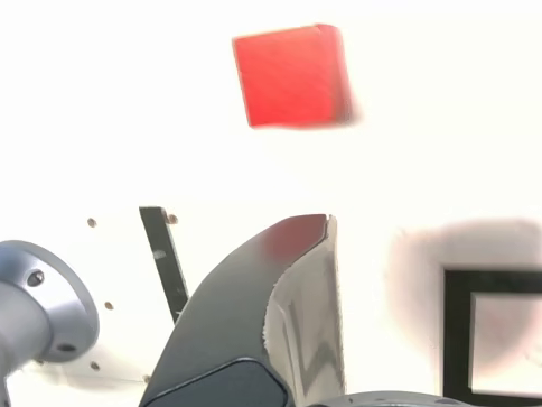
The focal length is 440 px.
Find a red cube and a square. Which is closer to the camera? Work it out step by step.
Red cube: at (292, 72), depth ≈ 20.0 cm
Square: at (531, 360), depth ≈ 26.2 cm
Compare the depths: 20.0 < 26.2
Closer to the camera: red cube
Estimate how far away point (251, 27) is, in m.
0.22
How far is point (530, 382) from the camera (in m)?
0.27
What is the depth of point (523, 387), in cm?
27.1
